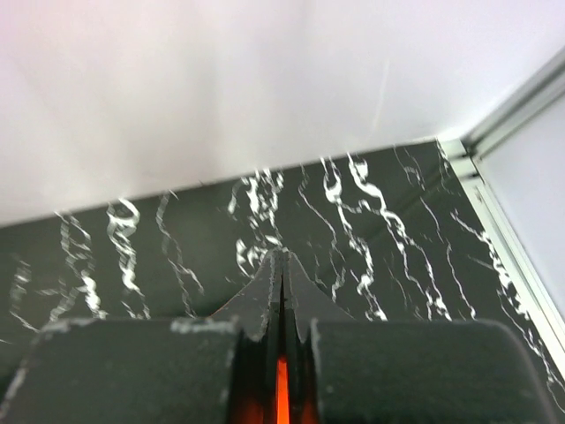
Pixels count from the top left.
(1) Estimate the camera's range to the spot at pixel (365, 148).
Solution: Its depth is about 40.4 centimeters.
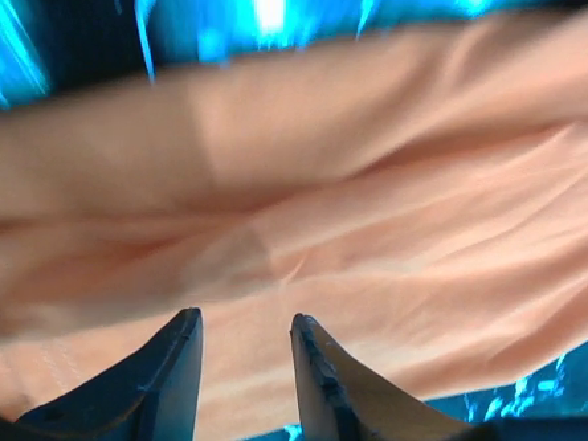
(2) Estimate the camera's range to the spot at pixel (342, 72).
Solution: Its depth is about 14.3 centimeters.
